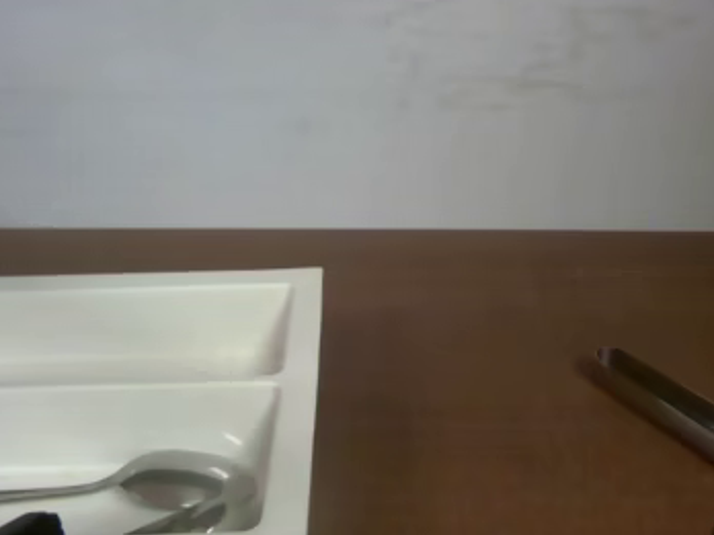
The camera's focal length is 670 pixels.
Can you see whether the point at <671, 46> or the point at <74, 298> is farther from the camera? The point at <671, 46>, I'd say.
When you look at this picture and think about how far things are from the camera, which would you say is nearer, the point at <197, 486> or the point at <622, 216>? That's the point at <197, 486>.
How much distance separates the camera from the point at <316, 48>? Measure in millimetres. Roughly 566 mm from the viewpoint.
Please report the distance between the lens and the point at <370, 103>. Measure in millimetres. Looks like 585 mm.
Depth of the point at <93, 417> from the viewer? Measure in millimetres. Its depth is about 339 mm.
